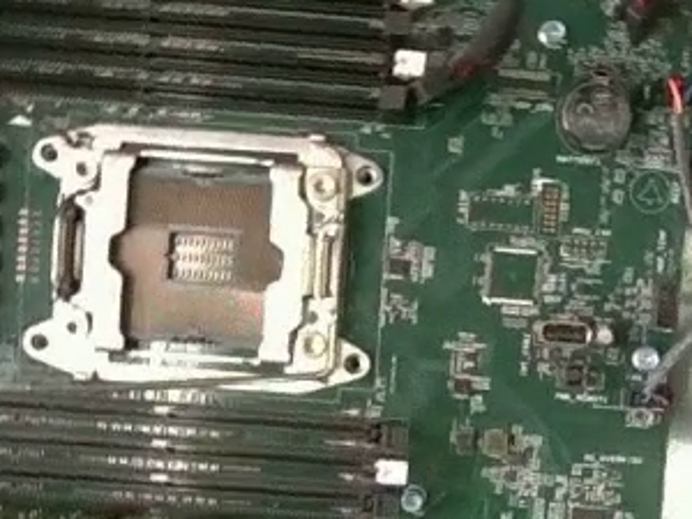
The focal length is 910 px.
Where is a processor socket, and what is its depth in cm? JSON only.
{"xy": [197, 257], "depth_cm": 26.8}
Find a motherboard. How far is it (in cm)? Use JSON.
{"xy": [197, 370], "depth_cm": 27.0}
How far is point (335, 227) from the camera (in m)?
0.267
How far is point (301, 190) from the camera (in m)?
0.267
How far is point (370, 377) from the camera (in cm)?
27.3
